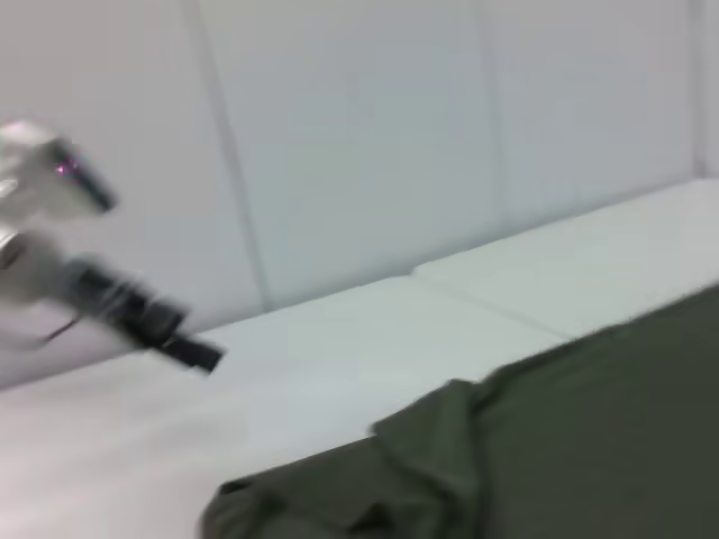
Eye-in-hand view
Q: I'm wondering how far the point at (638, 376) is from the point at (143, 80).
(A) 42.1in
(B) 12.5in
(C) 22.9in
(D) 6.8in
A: C
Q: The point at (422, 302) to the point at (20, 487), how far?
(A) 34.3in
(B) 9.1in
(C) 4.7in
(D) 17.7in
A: D
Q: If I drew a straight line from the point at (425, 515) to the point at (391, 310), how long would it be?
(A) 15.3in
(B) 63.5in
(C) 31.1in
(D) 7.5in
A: A
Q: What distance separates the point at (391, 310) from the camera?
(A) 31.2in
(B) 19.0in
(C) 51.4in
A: A
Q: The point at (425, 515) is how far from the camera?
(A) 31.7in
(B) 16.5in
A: B
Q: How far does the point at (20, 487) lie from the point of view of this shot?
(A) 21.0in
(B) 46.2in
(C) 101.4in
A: A
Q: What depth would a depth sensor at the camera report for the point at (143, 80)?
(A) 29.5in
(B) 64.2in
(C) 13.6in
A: A
